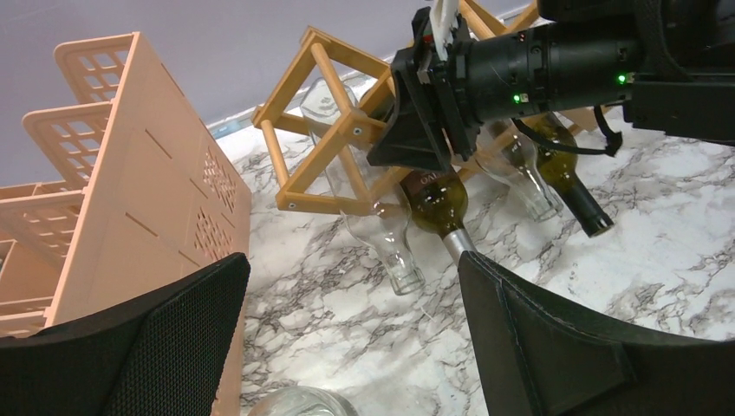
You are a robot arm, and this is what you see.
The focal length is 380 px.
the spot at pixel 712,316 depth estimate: 43.1 centimetres.
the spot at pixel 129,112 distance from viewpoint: 29.4 centimetres.
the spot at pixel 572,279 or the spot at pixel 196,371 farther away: The spot at pixel 572,279.
